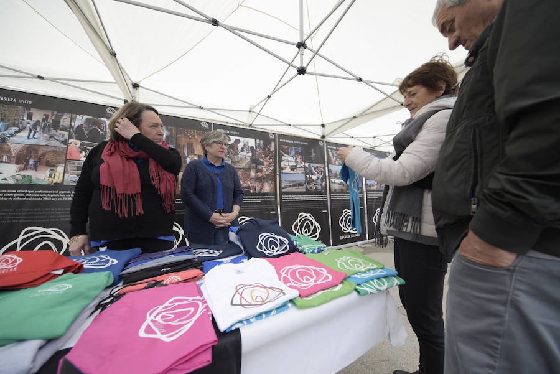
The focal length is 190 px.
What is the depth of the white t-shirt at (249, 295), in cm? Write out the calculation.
Endpoints: (217, 326), (297, 290)
True size ≈ 32.6 cm
Size in pixels = √((297 − 217)² + (326 − 290)²) = 88 px
Depth = focal length × true size ÷ size in pixels = 190 × 32.6 ÷ 88 = 70.4 cm
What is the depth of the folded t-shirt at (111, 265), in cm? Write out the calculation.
Endpoints: (70, 257), (137, 256)
True size ≈ 33.0 cm
Size in pixels = √((137 − 70)² + (257 − 256)²) = 67 px
Depth = focal length × true size ÷ size in pixels = 190 × 33.0 ÷ 67 = 93.6 cm
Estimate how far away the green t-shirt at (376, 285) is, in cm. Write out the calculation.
Endpoints: (355, 291), (403, 280)
True size ≈ 22.2 cm
Size in pixels = √((403 − 355)² + (291 − 280)²) = 49 px
Depth = focal length × true size ÷ size in pixels = 190 × 22.2 ÷ 49 = 86.1 cm
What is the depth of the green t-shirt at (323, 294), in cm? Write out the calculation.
Endpoints: (294, 306), (355, 284)
True size ≈ 25.0 cm
Size in pixels = √((355 − 294)² + (306 − 284)²) = 65 px
Depth = focal length × true size ÷ size in pixels = 190 × 25.0 ÷ 65 = 73.1 cm
